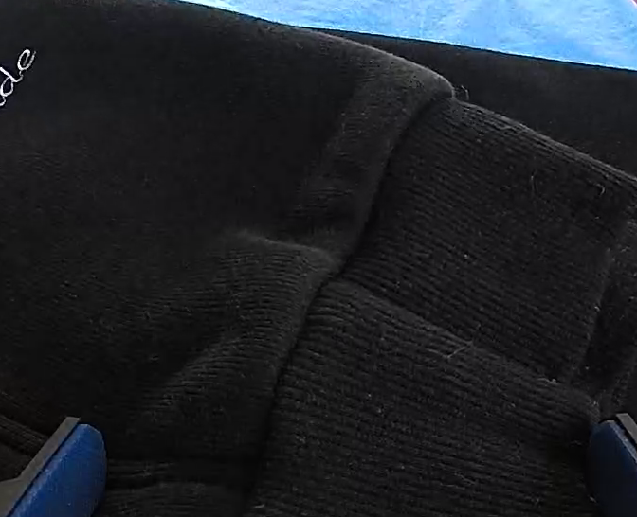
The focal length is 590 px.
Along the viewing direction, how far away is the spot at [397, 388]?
Around 4.2 inches.

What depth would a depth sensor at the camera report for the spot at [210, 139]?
Around 5.8 inches.

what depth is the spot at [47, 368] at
Around 4.7 inches.

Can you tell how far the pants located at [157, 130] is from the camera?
Around 6.0 inches.

